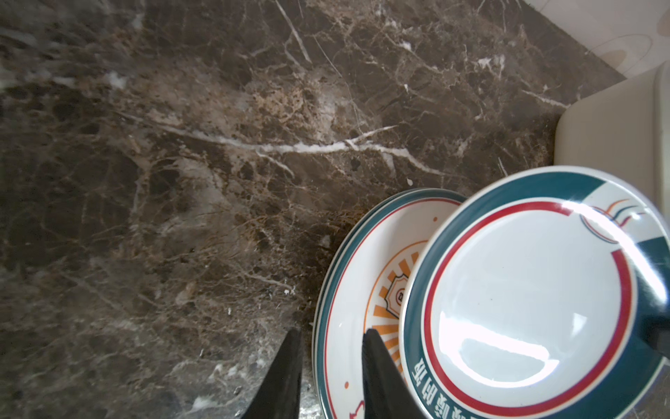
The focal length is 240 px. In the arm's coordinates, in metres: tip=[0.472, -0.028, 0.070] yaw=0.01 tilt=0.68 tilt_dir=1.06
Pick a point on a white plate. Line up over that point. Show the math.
White plate: at (359, 303)
Where the gripper would land: (295, 306)
Gap right in the picture ~ 0.038 m
Gap up in the picture ~ 0.002 m
Picture right, in the arm's axes = (cos(yaw), sin(yaw)) = (cos(0.01), sin(0.01)) = (1.000, 0.010)
Picture up, in the arm's axes = (-sin(yaw), cos(yaw)) = (-0.010, 1.000)
Move = gap right * picture right + gap up * picture up = 0.038 * (1.000, 0.010) + 0.002 * (-0.010, 1.000) = (0.038, 0.002) m
Goal = tip + move = (0.472, -0.028) + (0.038, 0.002) = (0.510, -0.026) m
Distance to move = sqrt(0.038**2 + 0.002**2) = 0.038 m
Lined up to begin with (within 0.02 m)? 0.038 >= 0.02, so no
